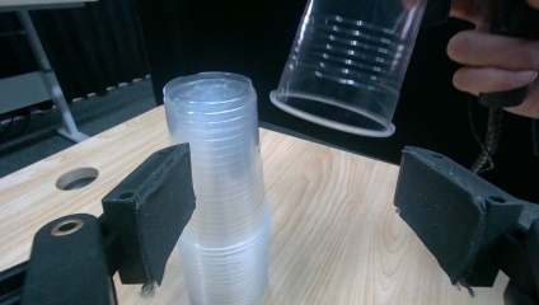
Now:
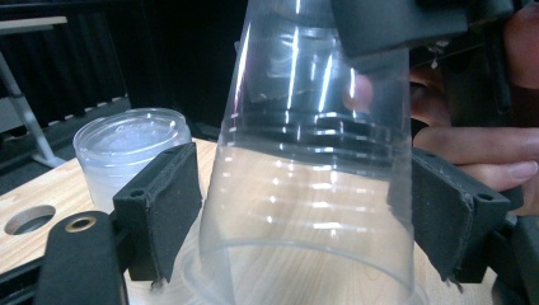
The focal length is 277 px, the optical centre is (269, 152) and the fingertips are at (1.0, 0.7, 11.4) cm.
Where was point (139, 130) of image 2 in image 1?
[215, 88]
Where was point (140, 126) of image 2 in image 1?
[214, 85]
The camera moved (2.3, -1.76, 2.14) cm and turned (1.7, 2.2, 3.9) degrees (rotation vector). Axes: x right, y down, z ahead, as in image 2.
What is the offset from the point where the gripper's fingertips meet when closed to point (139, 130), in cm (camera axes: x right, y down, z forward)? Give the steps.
In image 1: (215, 88)
Lens distortion: small
With the camera's turn undone = (215, 88) rotated by (-1.7, -2.2, -3.9) degrees = (200, 100)
Shift in x = 200 - 139 = 61 px
Pixels from centre = 200 - 269 = -69 px
Depth = (focal length * move right - pixels from centre * move ahead) / shift = (277 * 2.3 - (-69) * 2.14) / 61 = (637.1 - (-147.66)) / 61 = 784.76 / 61 = 12.9 cm
Right of the camera = (x - centre x) * depth / focal length = (139 - 269) * 12.9 / 277 = -6.1 cm
Down from the camera = (y - centre y) * depth / focal length = (130 - 152) * 12.9 / 277 = -1.0 cm
Offset = (right, down, depth) - fingertips = (-6.1, -1.0, 12.9) - (1.0, 0.7, 11.4) = (-7.1, -1.7, 1.5) cm
Would closing now pinch that exact spot? no
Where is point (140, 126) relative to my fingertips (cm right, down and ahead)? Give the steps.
In image 1: (214, 85)
Lens distortion: small
With the camera's turn undone = (214, 85) rotated by (-1.7, -2.2, -3.9) degrees = (199, 97)
Shift in x = 199 - 140 = 59 px
Pixels from centre = 199 - 269 = -70 px
Depth = (focal length * move right - pixels from centre * move ahead) / shift = (277 * 2.3 - (-70) * 2.14) / 59 = (637.1 - (-149.8)) / 59 = 786.9 / 59 = 13.3 cm
Right of the camera = (x - centre x) * depth / focal length = (140 - 269) * 13.3 / 277 = -6.2 cm
Down from the camera = (y - centre y) * depth / focal length = (126 - 152) * 13.3 / 277 = -1.2 cm
Offset = (right, down, depth) - fingertips = (-6.2, -1.2, 13.3) - (1.0, 0.7, 11.4) = (-7.2, -1.9, 1.9) cm
Would closing now pinch that exact spot? no
